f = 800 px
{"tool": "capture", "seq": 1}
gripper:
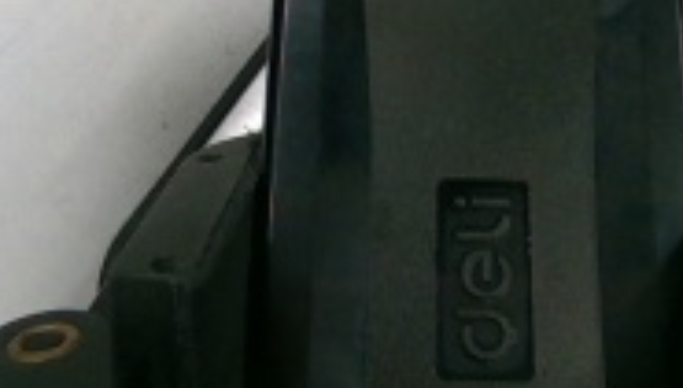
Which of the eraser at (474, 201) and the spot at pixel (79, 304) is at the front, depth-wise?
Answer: The eraser at (474, 201) is closer.
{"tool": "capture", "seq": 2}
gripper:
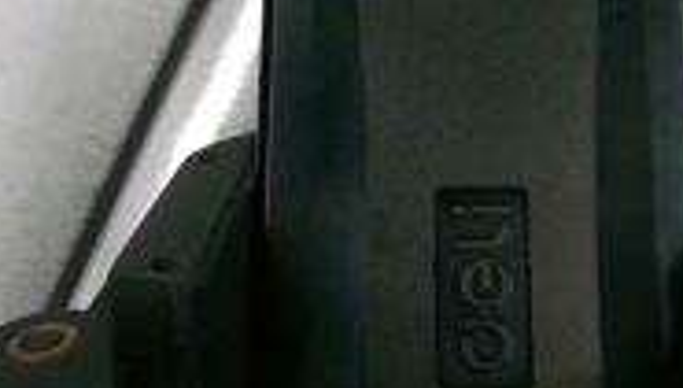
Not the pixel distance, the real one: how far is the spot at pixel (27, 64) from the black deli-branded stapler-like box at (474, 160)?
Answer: The distance is about 3 inches.
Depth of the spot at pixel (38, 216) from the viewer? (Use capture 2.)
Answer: Estimated at 5 inches.
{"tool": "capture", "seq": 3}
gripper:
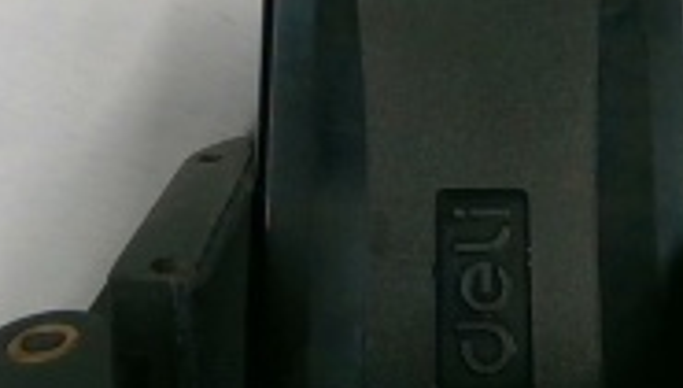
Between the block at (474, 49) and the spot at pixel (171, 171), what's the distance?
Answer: About 4 inches, straight-line.
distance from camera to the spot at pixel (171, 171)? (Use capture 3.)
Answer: Approximately 6 inches.
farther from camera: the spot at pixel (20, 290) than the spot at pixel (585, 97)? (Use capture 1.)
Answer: yes
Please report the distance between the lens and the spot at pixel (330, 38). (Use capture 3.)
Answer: Estimated at 3 inches.
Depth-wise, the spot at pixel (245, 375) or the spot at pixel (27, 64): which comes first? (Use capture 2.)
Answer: The spot at pixel (245, 375) is nearer the lens.
